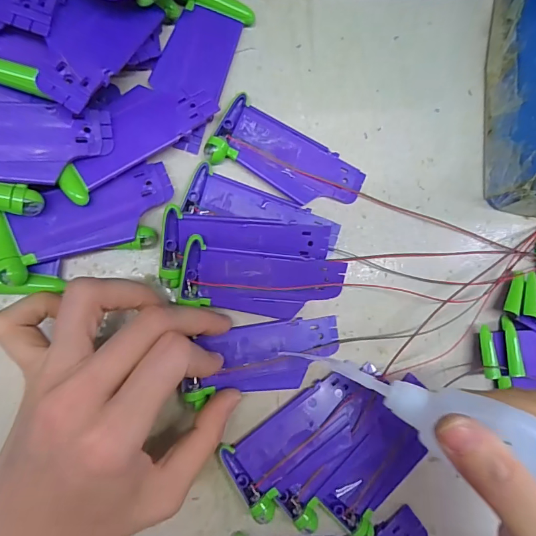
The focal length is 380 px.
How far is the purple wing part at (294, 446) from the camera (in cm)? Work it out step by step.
Edge pixels: (232, 480), (352, 382)
Real size ≈ 8.6 cm
Size in the image = √((352 − 232)² + (480 − 382)²) = 155 px
Depth = focal length × real size / size in the image = 380 × 8.6 / 155 = 21.1 cm
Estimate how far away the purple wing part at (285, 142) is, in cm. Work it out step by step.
Edge pixels: (222, 119), (353, 203)
Real size ≈ 9.0 cm
Size in the image = √((353 − 222)² + (203 − 119)²) = 156 px
Depth = focal length × real size / size in the image = 380 × 9.0 / 156 = 21.9 cm
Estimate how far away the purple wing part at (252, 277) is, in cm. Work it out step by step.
Edge pixels: (183, 264), (339, 294)
Real size ≈ 8.8 cm
Size in the image = √((339 − 183)² + (294 − 264)²) = 159 px
Depth = focal length × real size / size in the image = 380 × 8.8 / 159 = 21.0 cm
